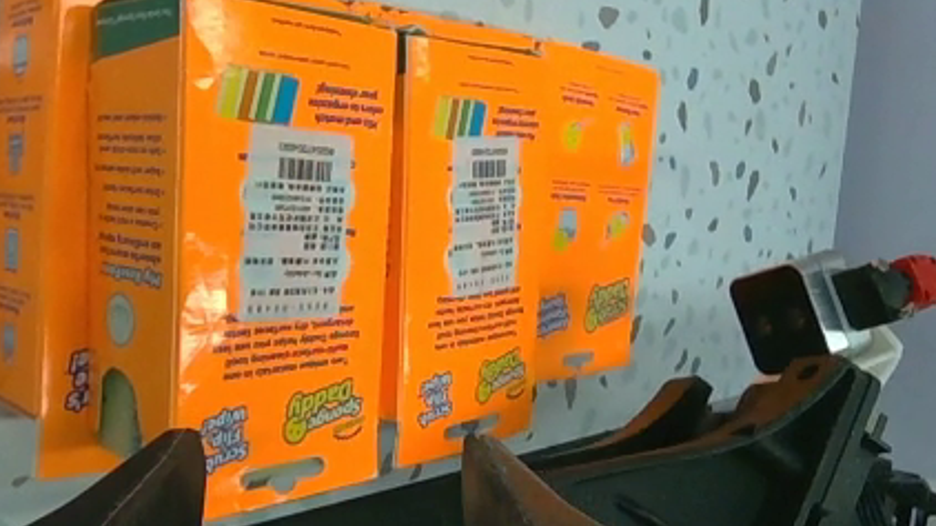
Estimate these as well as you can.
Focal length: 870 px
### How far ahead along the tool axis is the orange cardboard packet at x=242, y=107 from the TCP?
9 centimetres.

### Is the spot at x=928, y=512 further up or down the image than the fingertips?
Down.

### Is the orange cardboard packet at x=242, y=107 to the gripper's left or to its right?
Left.

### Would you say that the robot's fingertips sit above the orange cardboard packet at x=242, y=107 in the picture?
No.

